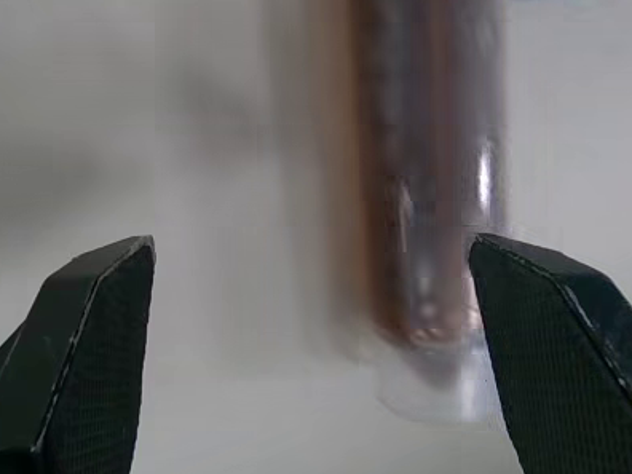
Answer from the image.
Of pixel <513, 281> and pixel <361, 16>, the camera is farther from pixel <361, 16>.
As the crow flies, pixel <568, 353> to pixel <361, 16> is 8.3 centimetres.
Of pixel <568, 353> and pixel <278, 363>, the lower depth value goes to pixel <568, 353>.
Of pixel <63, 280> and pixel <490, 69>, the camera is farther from pixel <490, 69>.
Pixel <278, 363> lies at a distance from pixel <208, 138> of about 5.7 centimetres.
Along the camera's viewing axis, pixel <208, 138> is 13.4 centimetres out.
